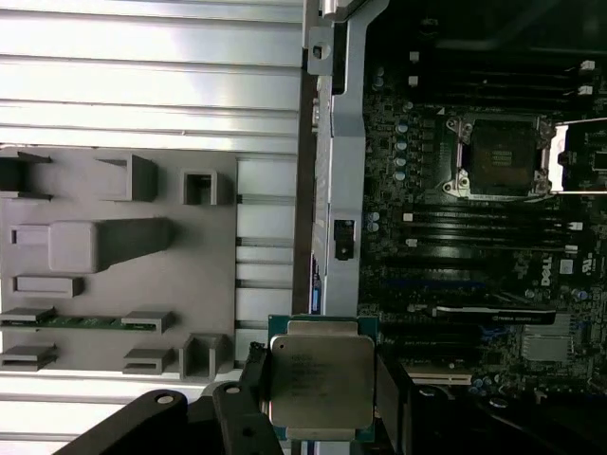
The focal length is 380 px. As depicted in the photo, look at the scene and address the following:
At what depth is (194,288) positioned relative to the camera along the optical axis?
34.8 centimetres

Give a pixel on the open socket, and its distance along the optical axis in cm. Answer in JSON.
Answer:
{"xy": [504, 156], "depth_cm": 33.1}

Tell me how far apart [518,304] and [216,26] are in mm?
344

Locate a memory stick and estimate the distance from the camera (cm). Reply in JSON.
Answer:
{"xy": [66, 322], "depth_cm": 33.3}

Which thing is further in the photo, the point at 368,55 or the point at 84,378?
the point at 84,378

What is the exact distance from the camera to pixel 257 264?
35.3 cm

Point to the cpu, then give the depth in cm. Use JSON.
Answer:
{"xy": [321, 379], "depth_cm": 15.1}

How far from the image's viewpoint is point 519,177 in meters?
0.332

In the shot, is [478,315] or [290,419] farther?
[478,315]

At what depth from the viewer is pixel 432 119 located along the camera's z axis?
0.325 meters

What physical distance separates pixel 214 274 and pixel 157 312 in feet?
0.209

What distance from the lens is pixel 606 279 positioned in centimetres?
34.2

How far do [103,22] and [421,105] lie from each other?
29.6 cm

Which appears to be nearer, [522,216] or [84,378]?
[522,216]

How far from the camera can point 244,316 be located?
1.169ft

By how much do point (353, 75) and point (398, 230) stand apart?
6.74 inches

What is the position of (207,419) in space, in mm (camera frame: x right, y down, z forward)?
(-25, 50, 101)

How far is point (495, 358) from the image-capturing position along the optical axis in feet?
1.130

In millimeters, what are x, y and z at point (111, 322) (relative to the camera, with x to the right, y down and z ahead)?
(-172, 80, 337)

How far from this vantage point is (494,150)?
331 millimetres

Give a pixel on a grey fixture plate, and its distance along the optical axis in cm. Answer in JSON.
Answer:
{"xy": [122, 257], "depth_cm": 24.8}
